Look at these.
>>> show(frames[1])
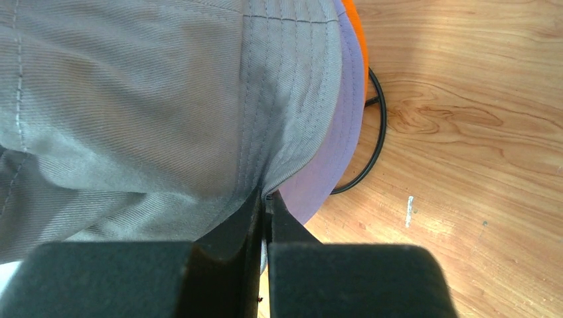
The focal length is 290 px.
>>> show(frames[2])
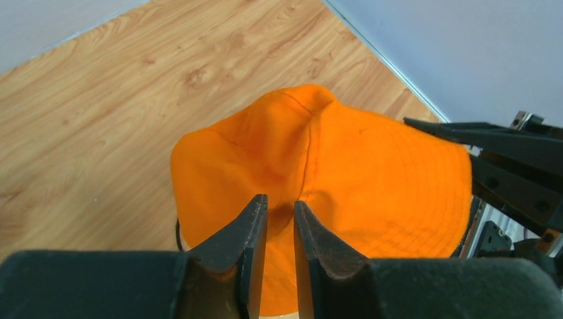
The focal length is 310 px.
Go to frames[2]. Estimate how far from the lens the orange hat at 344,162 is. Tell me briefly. About 0.177 m from the camera.
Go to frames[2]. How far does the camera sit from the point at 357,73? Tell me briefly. 0.645 m from the camera.
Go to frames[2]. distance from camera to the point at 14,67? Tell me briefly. 0.402 m.
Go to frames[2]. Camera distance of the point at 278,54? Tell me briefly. Looks like 0.581 m.
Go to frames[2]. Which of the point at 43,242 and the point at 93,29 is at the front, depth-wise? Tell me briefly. The point at 43,242, by the look of it.
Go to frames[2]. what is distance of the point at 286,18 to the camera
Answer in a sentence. The point at 286,18 sits about 0.620 m away.
